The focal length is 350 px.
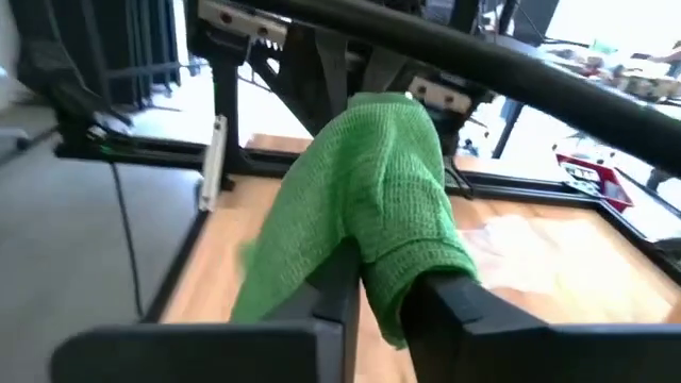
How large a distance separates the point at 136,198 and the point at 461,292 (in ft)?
6.330

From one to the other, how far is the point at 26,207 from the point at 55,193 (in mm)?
135

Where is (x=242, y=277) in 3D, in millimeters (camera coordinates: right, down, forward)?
(-127, 101, 418)

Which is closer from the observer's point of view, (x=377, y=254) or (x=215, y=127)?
(x=377, y=254)

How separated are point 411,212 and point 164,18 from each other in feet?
9.897

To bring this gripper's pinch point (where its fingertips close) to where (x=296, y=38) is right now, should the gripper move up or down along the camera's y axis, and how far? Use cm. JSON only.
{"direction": "up", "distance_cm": 10.4}

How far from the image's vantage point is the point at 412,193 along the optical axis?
0.318ft

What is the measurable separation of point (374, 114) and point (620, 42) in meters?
3.812

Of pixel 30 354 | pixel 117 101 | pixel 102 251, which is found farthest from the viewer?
pixel 117 101

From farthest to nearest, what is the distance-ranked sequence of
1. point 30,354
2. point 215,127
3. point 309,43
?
point 30,354
point 215,127
point 309,43

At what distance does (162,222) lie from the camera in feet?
5.156

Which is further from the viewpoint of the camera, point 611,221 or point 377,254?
point 611,221

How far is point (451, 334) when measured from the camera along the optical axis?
0.062 metres

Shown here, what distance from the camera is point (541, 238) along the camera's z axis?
22.78 inches

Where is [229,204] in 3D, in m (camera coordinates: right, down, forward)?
(-0.182, 0.017, 0.535)

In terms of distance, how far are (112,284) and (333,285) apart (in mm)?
1507

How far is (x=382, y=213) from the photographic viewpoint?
9.5 cm

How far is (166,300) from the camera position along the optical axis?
0.375 meters

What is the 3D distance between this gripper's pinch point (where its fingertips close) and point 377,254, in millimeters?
18

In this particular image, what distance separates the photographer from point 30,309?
3.727 ft

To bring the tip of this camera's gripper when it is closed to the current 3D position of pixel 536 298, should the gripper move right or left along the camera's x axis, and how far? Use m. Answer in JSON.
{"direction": "right", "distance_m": 0.246}

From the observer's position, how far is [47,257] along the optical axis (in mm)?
1317

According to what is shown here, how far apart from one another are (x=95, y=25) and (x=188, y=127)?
29.89 inches

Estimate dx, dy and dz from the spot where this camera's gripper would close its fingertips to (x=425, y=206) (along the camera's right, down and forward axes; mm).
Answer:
(11, -15, -15)

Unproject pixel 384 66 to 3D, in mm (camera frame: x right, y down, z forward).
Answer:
(18, -59, 161)

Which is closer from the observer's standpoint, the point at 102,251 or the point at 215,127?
the point at 215,127

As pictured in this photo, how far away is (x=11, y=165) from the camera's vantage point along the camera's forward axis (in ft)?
5.781
